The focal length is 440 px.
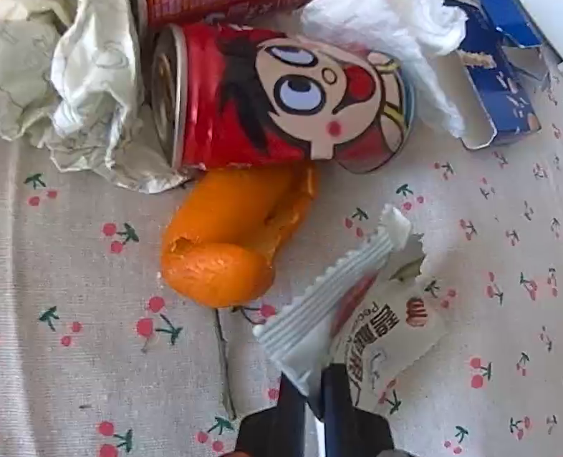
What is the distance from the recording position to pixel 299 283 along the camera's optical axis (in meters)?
0.163

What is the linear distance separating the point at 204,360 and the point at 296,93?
89mm

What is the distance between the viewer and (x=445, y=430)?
163mm

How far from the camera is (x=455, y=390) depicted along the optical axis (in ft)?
0.552

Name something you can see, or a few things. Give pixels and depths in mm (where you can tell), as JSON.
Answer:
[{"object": "orange peel", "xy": [233, 239], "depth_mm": 134}, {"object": "white snack wrapper", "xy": [369, 311]}, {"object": "white tissue", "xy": [390, 18], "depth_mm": 145}]

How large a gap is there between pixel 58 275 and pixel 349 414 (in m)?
0.097

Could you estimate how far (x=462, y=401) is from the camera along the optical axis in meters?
0.166

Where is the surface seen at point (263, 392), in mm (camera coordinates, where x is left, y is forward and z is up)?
(7, 145, -56)

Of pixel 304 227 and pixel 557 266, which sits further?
pixel 557 266

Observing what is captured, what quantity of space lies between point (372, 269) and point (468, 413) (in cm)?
9.3

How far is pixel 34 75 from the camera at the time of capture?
0.109m

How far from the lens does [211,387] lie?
138mm

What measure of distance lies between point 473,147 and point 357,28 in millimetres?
94

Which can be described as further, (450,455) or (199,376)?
(450,455)

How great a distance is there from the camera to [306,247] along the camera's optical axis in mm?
168

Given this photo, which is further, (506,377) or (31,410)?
(506,377)

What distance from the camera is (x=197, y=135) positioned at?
11.9 cm

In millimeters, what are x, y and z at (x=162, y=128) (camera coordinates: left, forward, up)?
(38, 136, 32)
